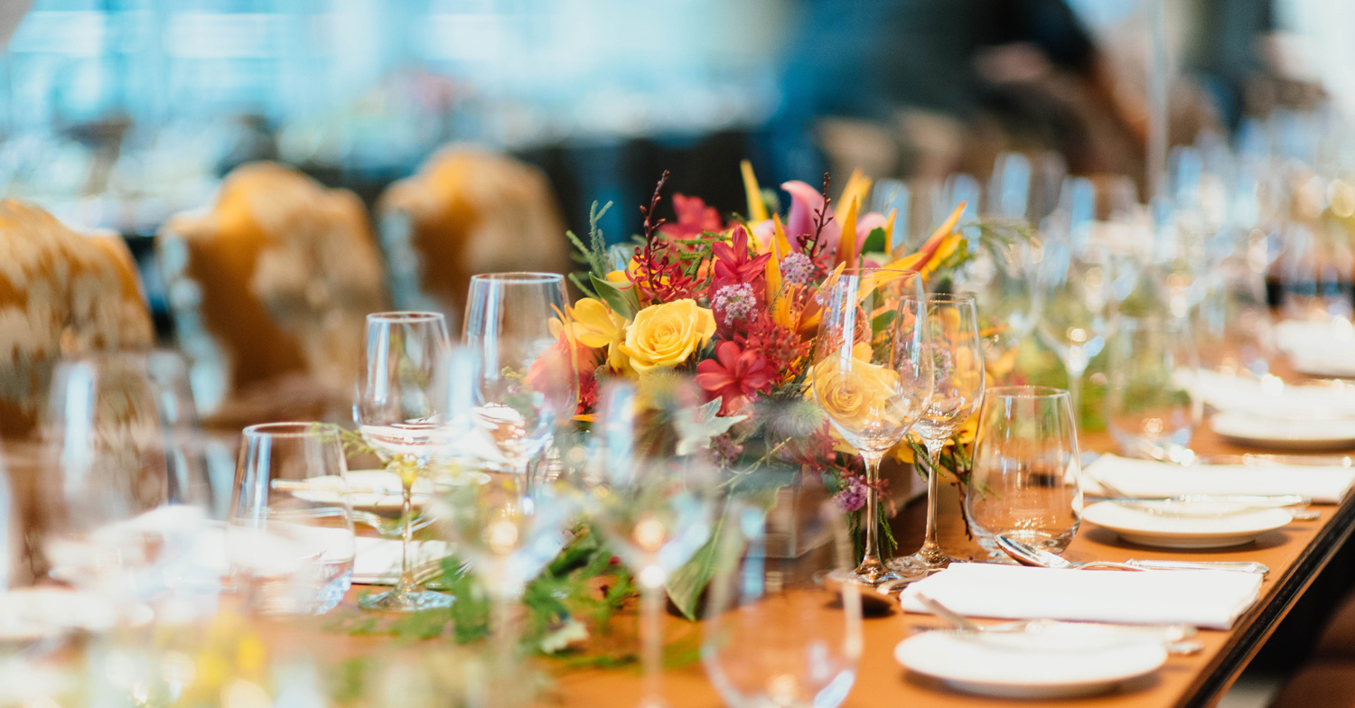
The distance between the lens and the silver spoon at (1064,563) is 149 centimeters.
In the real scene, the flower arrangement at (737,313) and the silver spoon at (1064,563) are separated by 29 centimeters, point to point.
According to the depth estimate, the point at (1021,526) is 150 centimeters from the camera.
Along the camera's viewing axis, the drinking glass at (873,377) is 143 centimeters out.
